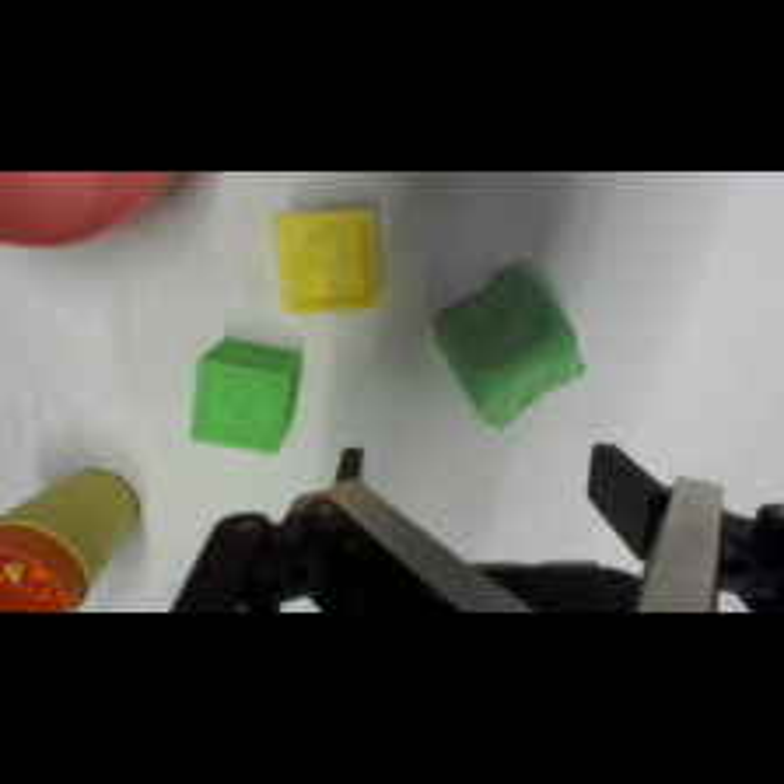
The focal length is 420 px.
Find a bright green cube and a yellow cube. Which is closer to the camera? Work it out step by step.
Bright green cube: pixel (246, 397), depth ≈ 26.5 cm
Yellow cube: pixel (327, 264), depth ≈ 24.1 cm
Compare the depths: 24.1 < 26.5
Answer: yellow cube
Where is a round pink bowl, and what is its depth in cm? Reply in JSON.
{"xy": [36, 208], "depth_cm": 24.8}
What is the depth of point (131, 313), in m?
0.293
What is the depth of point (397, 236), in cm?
28.1
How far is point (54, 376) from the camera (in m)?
0.307
